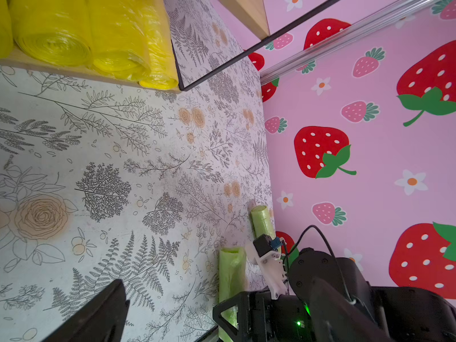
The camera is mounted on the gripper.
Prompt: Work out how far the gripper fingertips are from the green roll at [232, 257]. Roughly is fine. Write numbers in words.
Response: two hundred sixty-four millimetres

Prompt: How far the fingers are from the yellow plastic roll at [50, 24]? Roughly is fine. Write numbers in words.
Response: two hundred twenty-four millimetres

